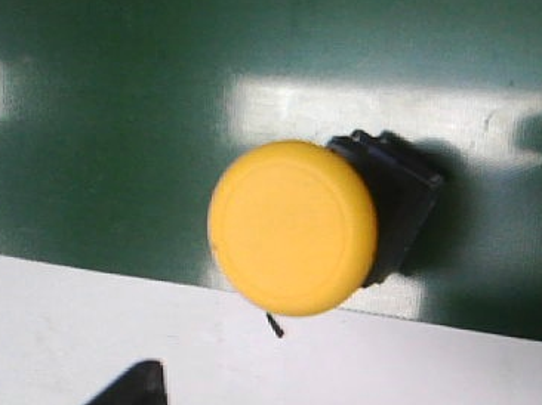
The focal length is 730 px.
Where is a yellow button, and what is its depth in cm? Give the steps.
Location: (293, 219)
Edges: (254, 149), (333, 307)
Size in pixels = √((333 - 254)² + (307 - 149)²) = 177 px
Physical size ≈ 3.6 cm
Depth = focal length × physical size / size in pixels = 730 × 3.6 / 177 = 14.8 cm
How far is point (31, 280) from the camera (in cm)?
35.5
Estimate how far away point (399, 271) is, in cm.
22.4
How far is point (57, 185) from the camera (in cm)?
26.1
